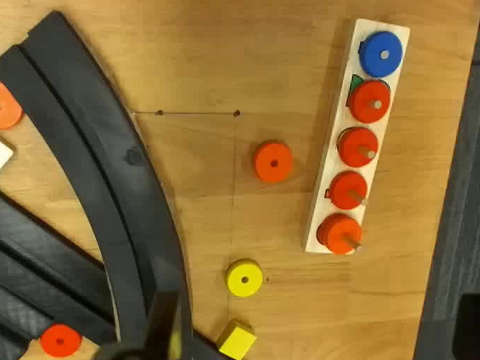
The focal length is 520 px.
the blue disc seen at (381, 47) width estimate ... 3.7 cm
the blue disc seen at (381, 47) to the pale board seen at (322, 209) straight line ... 15.2 cm
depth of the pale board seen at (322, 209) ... 50.1 cm
